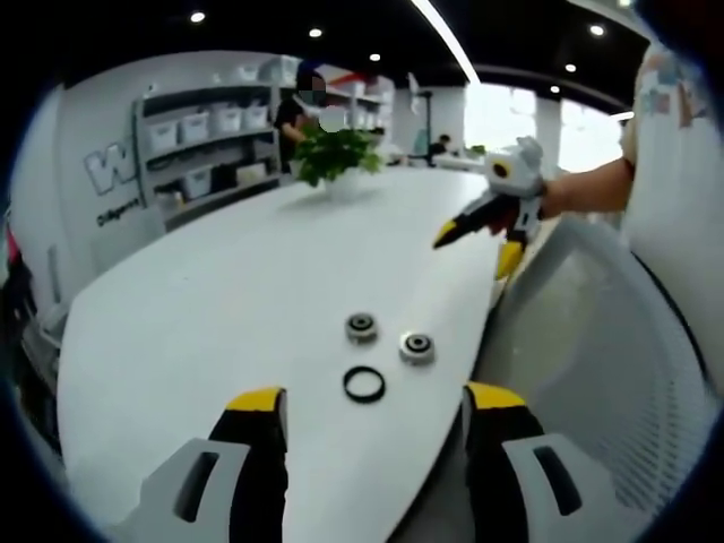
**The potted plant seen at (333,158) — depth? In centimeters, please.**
77.4 centimeters

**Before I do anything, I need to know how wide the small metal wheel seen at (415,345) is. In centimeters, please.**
3.9 centimeters

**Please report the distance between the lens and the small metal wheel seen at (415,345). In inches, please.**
10.4 inches

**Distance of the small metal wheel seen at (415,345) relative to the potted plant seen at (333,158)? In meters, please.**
0.737 meters

